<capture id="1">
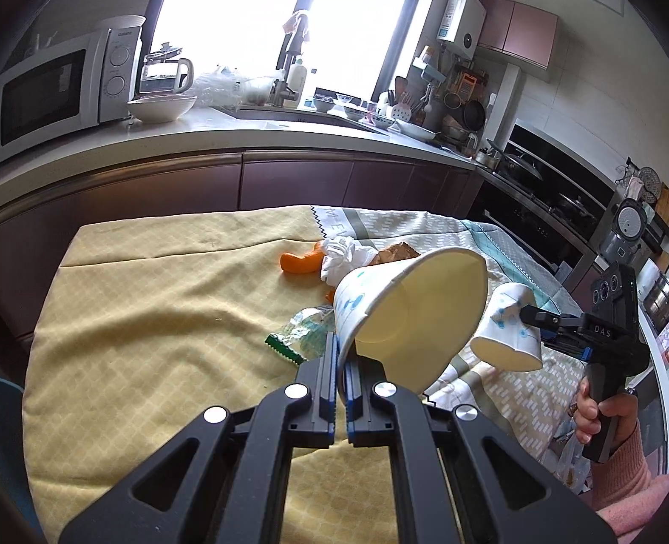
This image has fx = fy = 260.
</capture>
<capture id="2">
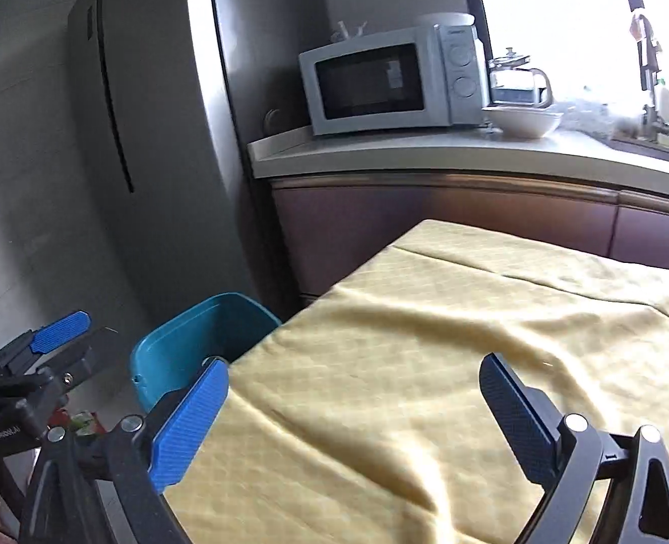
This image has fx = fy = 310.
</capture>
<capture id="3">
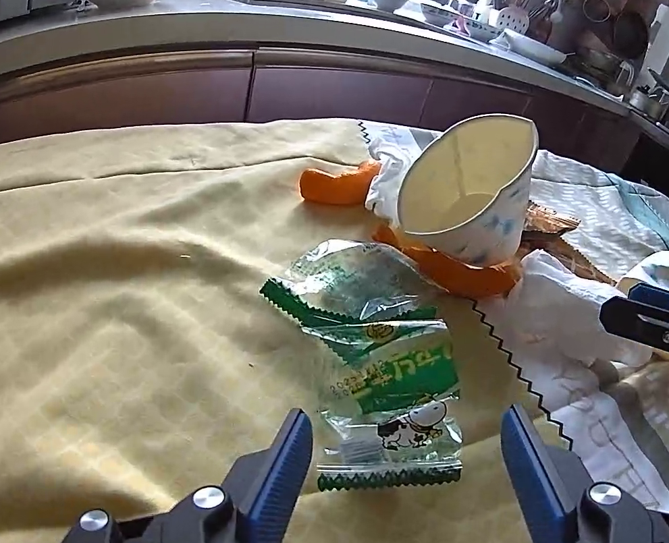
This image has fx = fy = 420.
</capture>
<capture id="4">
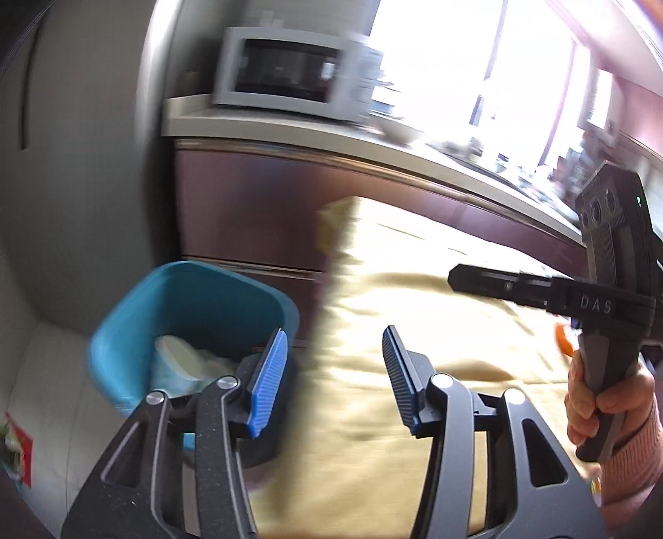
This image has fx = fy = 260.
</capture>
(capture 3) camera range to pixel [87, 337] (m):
0.159
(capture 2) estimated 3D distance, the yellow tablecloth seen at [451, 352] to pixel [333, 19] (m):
1.168
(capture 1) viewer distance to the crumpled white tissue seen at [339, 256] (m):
0.259
